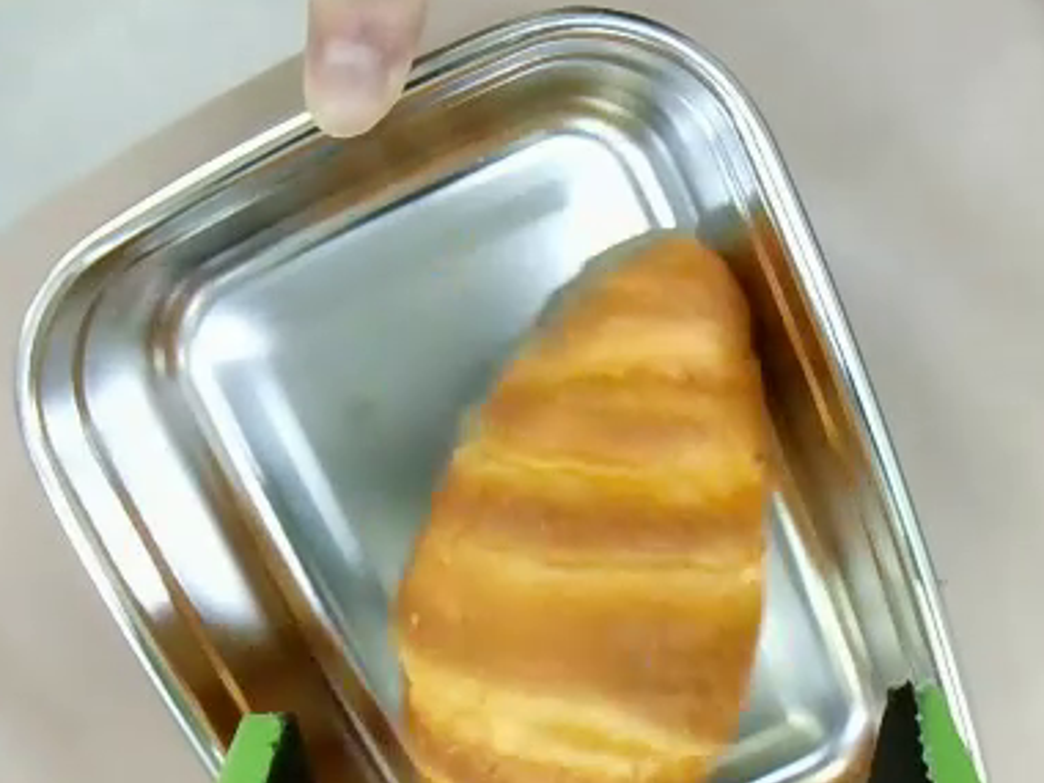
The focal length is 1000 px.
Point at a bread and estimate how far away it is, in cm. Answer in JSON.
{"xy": [589, 586], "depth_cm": 16.6}
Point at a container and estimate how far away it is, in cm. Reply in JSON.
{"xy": [135, 339], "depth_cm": 18.1}
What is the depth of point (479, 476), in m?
0.174
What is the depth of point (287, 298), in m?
0.197
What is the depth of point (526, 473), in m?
0.170
